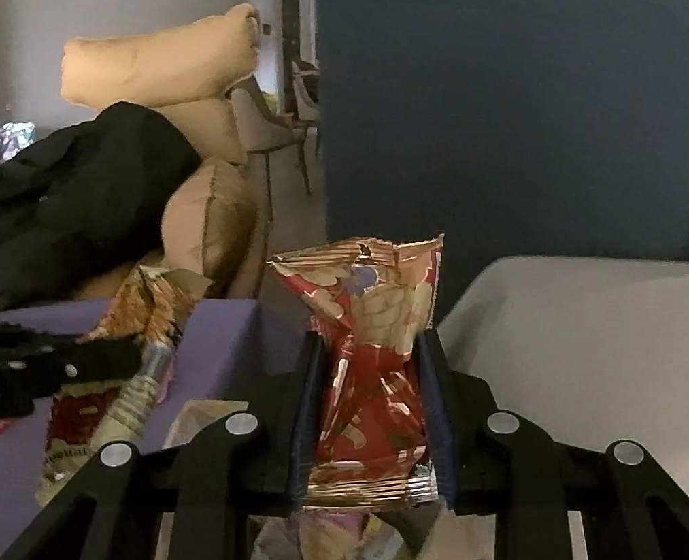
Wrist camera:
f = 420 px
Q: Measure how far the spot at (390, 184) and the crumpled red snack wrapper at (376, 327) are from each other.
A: 27.5 centimeters.
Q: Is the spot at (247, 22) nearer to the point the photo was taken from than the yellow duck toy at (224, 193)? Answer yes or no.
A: I can't see the yellow duck toy here.
